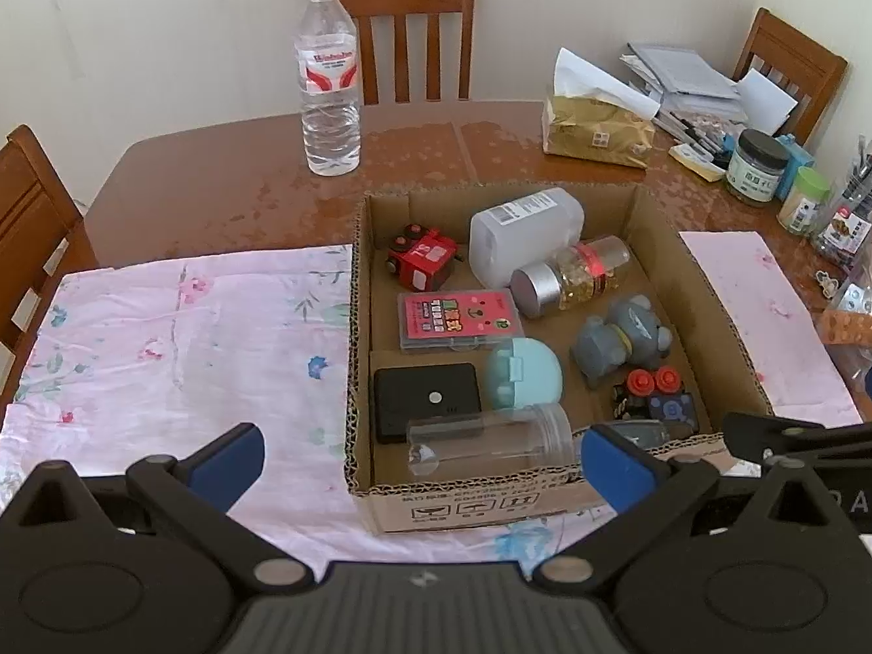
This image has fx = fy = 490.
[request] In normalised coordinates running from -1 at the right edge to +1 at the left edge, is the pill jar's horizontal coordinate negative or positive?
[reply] negative
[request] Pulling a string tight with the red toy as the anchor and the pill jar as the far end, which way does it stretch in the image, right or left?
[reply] right
